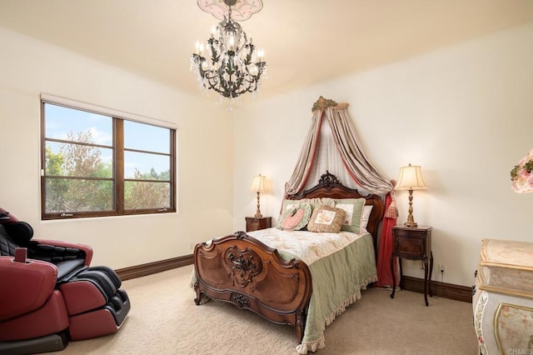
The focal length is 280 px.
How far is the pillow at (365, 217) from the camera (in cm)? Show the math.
Endpoints: (368, 205), (362, 232)
Physical span ≈ 36.7 cm
Apparent span = sqrt((368 - 362)^2 + (232 - 205)^2) = 28 px
Depth = focal length * physical span / apparent span = 280 * 36.7 / 28 = 367.0 cm
